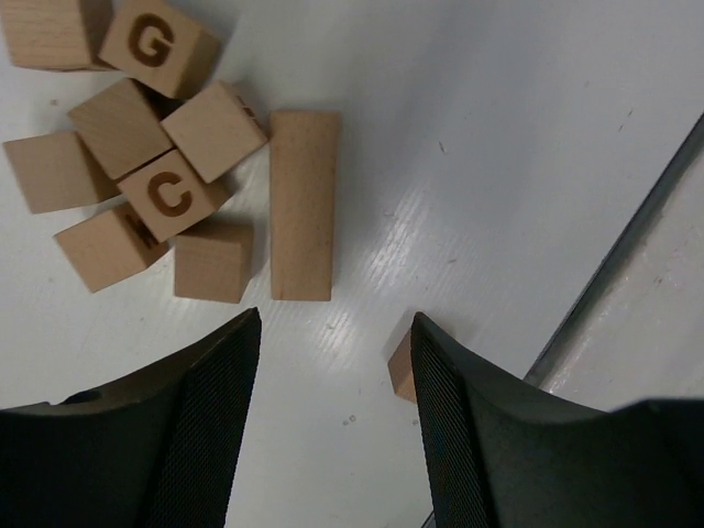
In camera coordinates, point (568, 201) has a depth of 219 millimeters.
In this image, the depth of point (549, 37) is roughly 193 millimeters.
The range from the camera to point (213, 338) is 114 millimeters.
In this image, the depth of point (601, 319) is roughly 240 millimeters.
Seen from the camera, point (344, 50) lies at a depth of 191 millimeters.
Comparing point (399, 359) and point (111, 102), the smaller distance from the camera belongs to point (111, 102).
